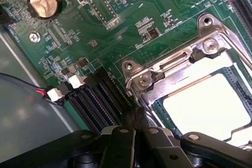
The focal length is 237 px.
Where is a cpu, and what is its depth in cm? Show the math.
Pixel: (210, 106)
Endpoints: (178, 128), (237, 95)
Size in the image = √((237 − 178)² + (128 − 95)²) = 68 px
True size ≈ 4.3 cm
Distance = focal length × true size ÷ size in the image = 237 × 4.3 ÷ 68 = 15.0 cm
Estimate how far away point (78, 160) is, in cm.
9.9
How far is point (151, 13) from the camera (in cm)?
14.5
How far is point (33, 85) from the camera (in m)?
0.168
